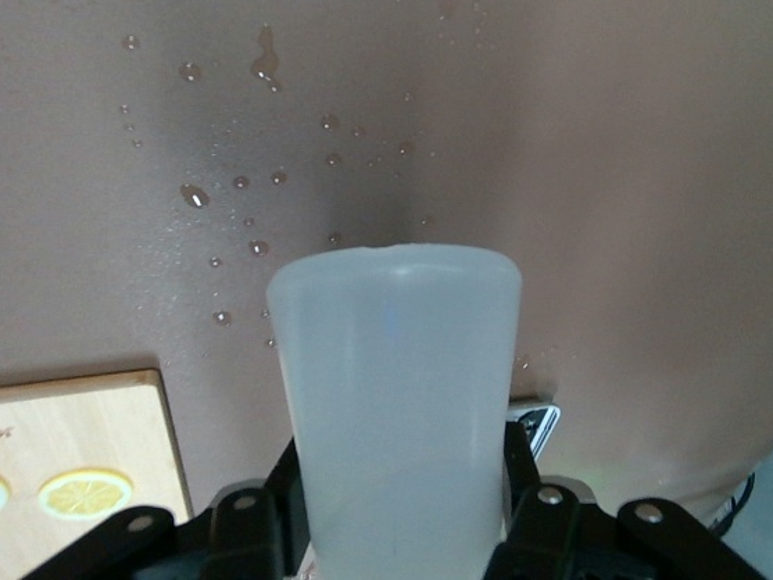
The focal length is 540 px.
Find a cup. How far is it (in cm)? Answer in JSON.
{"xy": [396, 336], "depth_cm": 12.2}
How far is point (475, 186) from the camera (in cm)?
36.9
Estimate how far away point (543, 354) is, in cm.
50.6
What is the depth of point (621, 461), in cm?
69.7
